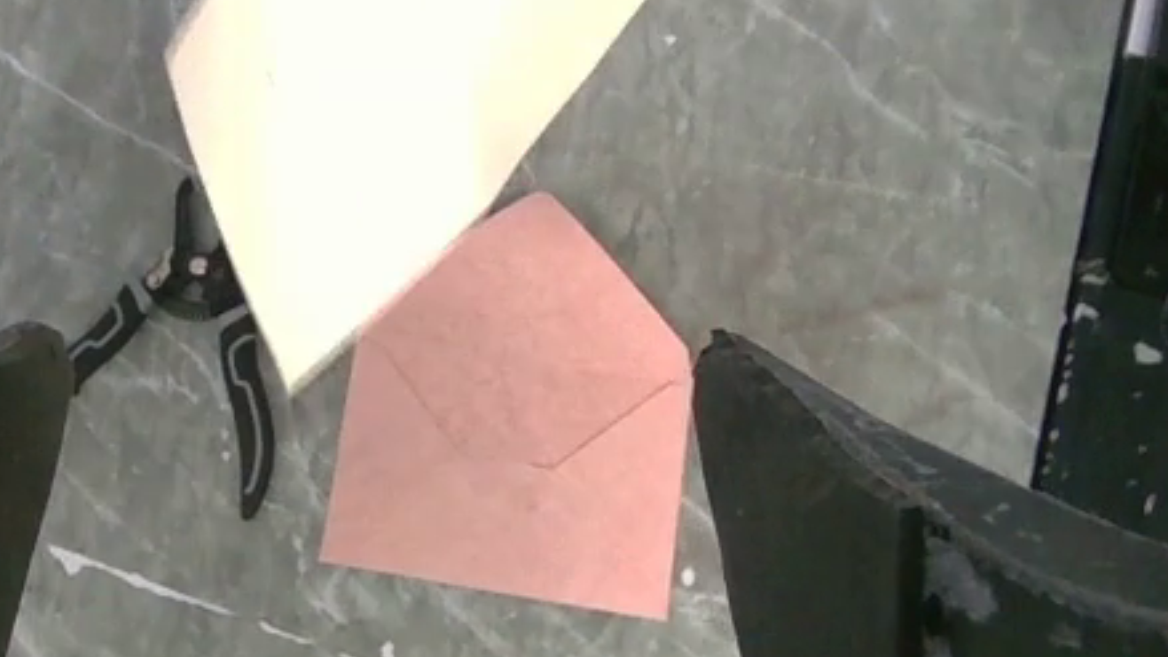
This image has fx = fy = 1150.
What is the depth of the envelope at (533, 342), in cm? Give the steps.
Real span: about 18.7 cm
Endpoints: (492, 589), (557, 204)
Span in pixels = sqrt((557 - 492)^2 + (589 - 204)^2) = 390 px
Distance from the camera = focal length * real span / span in pixels = 1150 * 18.7 / 390 = 55.1 cm
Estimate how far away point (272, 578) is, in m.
0.549
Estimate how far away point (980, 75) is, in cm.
57.3
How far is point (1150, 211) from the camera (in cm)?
53.7
